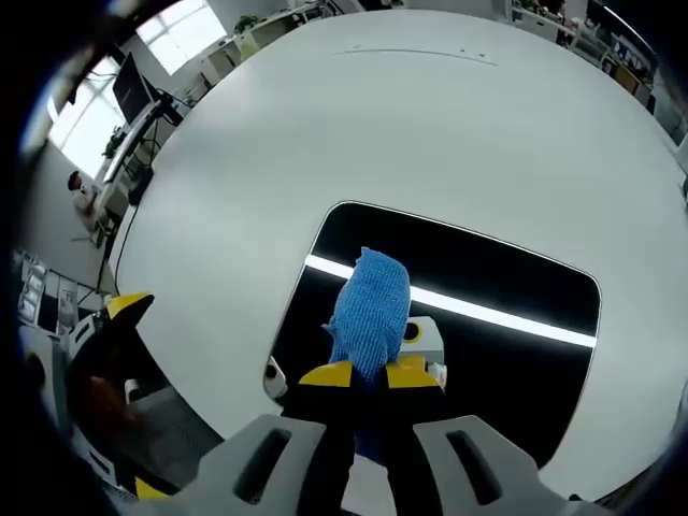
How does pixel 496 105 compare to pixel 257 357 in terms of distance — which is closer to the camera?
pixel 257 357

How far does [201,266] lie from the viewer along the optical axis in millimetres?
196

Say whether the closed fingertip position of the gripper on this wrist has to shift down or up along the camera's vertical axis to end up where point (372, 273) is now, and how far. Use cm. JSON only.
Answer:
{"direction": "up", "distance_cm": 4.9}

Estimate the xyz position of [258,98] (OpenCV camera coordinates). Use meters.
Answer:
(-0.175, -0.290, 0.298)

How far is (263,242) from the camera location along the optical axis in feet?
0.605

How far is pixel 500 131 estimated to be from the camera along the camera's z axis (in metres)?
0.171

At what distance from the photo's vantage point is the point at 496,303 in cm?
12.4

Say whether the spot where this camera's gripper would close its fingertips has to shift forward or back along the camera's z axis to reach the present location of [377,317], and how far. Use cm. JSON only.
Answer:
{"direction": "back", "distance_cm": 2.0}

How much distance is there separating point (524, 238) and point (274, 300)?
7.78 inches

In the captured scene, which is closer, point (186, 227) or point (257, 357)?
point (257, 357)

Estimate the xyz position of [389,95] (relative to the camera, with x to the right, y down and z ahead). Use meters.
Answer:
(0.040, -0.201, 0.219)

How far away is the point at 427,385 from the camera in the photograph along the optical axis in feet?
0.257

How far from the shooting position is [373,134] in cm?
19.9

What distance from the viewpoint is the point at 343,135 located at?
0.678 feet

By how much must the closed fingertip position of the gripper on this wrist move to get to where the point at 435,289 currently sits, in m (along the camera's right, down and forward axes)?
(0.039, -0.037, 0.009)

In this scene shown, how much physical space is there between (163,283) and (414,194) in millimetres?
302

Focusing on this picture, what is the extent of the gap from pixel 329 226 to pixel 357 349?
0.098 m

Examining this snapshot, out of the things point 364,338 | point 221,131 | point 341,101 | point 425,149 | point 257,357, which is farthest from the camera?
point 221,131

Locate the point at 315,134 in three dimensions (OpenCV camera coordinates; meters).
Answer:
(-0.045, -0.138, 0.217)

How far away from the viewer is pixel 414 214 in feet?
0.516

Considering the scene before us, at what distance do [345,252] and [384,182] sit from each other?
2.68 inches

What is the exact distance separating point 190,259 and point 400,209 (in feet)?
0.738

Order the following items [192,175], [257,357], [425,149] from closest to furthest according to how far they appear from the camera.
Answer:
[257,357]
[425,149]
[192,175]

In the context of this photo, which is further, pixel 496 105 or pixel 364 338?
pixel 496 105

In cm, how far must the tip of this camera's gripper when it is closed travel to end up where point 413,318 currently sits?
3.1

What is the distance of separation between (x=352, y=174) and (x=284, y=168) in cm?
7.6

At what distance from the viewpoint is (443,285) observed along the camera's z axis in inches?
5.38
